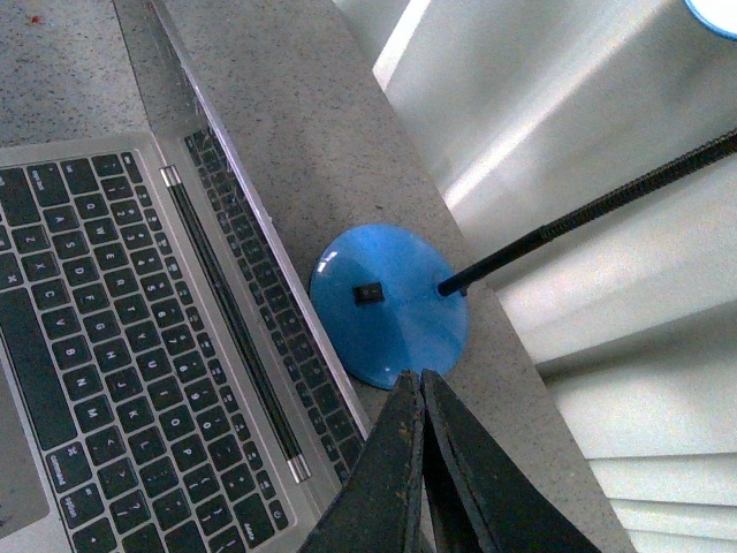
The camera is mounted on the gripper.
Estimate, in the real 3D scene, the distance from the point at 390,72 to the point at 65,467. Round it.
The distance from the point at 390,72 to the point at 65,467 is 42 centimetres.

Between the point at 463,451 and the laptop near 105,347, which is nearer the lens?
Of the laptop near 105,347 and the point at 463,451, the one in front from the camera's view is the point at 463,451.

depth of the point at 390,72
Round it.
As far as I can tell, the point at 390,72 is 46 centimetres from the camera.

What distance is the point at 65,467 from the camera at? Round it.
The distance between the lens and the point at 65,467 is 24 centimetres.

Find the depth of the point at 143,213. Round it.
The picture puts the point at 143,213 at a depth of 31 centimetres.

Between the point at 555,512 and the point at 456,300, which is nearer the lens?
Comparing the point at 456,300 with the point at 555,512, the nearer to the camera is the point at 555,512.

